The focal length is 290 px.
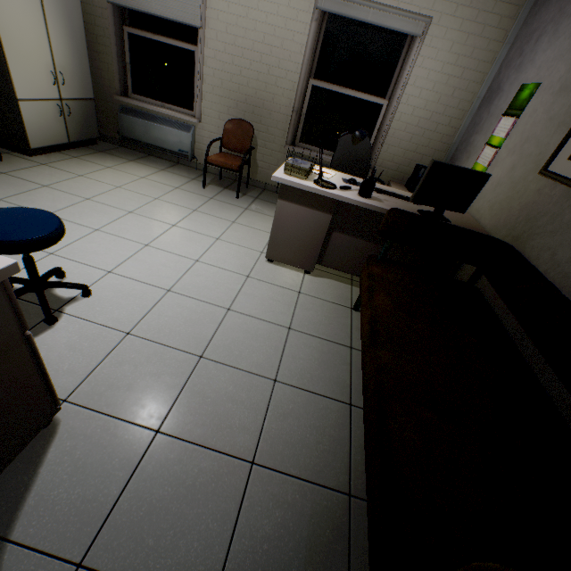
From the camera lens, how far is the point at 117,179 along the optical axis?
3.70m

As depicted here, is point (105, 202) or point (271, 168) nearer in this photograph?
point (105, 202)

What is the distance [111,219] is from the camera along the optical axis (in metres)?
2.92

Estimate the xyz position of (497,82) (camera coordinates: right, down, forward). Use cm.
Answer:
(232, -222, 313)

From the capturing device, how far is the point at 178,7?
362cm

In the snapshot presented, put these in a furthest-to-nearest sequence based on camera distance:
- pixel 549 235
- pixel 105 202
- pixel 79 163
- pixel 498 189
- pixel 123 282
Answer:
pixel 79 163, pixel 105 202, pixel 498 189, pixel 123 282, pixel 549 235

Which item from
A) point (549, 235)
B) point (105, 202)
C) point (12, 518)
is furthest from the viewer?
point (105, 202)

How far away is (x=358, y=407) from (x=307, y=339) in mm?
596

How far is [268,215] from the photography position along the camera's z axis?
3895 millimetres

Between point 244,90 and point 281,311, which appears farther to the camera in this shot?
point 244,90

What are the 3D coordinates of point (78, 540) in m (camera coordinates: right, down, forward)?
(-0.78, 0.96, 1.07)

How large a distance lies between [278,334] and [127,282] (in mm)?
1252

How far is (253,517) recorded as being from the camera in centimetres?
124

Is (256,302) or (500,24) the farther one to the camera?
(500,24)

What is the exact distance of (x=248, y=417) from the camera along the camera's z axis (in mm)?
1596

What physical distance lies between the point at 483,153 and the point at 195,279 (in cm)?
313

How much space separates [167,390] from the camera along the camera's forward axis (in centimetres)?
161

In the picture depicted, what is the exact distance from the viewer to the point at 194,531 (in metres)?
1.17

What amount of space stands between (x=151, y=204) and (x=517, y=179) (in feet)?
11.8

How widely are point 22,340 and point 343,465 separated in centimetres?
154

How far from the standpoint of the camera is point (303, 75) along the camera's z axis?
3.77 m

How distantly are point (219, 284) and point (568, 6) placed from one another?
3669mm

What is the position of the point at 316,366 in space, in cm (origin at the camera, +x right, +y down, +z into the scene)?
(21, 56, 199)
